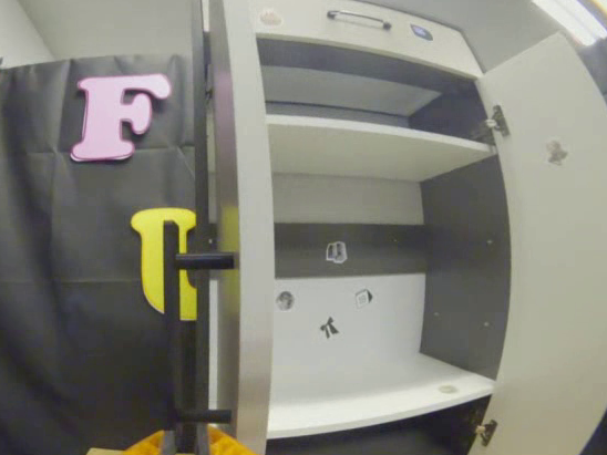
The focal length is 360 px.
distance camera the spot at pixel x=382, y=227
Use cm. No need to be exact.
78 cm

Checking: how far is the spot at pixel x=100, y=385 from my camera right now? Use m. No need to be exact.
0.72 m

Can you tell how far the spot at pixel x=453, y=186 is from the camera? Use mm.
705 mm

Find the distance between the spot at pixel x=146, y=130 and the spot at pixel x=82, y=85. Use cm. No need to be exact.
27 cm

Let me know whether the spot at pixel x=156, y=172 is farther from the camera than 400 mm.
Yes

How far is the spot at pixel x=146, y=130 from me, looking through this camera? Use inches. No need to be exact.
34 in

